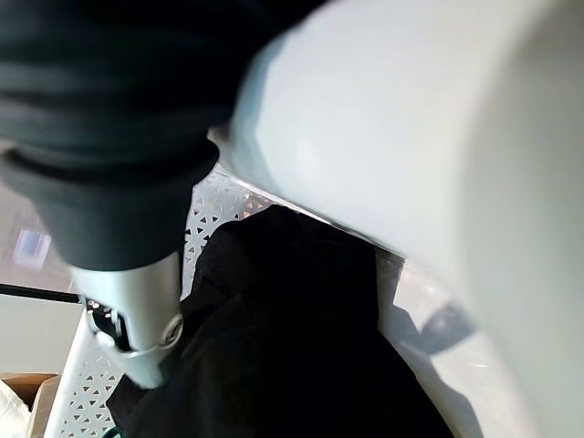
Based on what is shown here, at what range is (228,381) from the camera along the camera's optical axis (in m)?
0.098

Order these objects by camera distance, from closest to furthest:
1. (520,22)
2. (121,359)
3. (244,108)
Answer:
(520,22), (244,108), (121,359)

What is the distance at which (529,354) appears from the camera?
8.4 cm

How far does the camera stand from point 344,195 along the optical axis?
67 mm

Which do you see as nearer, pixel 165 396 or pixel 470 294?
pixel 470 294

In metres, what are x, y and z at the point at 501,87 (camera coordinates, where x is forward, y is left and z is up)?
(0.042, -0.033, 0.021)

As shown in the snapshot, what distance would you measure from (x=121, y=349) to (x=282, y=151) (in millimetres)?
73

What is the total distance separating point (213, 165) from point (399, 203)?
43 millimetres

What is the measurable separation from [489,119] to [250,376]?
0.098 m

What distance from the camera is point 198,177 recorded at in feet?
0.213

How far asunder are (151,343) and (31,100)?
6.8 centimetres

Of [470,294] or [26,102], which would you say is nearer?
[26,102]

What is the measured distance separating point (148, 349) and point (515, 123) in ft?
0.335

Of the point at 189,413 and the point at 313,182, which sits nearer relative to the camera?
the point at 313,182

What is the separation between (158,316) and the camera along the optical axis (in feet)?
0.266

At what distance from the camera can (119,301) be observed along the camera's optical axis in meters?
0.073

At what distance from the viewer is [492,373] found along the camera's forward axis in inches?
4.69

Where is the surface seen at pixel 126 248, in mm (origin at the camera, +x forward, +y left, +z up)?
(63, 33, -4)

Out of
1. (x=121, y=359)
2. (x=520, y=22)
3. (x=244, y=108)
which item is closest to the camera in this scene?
(x=520, y=22)

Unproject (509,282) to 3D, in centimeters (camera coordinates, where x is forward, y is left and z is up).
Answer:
(6.2, -5.1, -1.1)

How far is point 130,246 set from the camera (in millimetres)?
63

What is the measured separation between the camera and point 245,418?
0.093 m

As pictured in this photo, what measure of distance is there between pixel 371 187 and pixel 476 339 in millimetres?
114
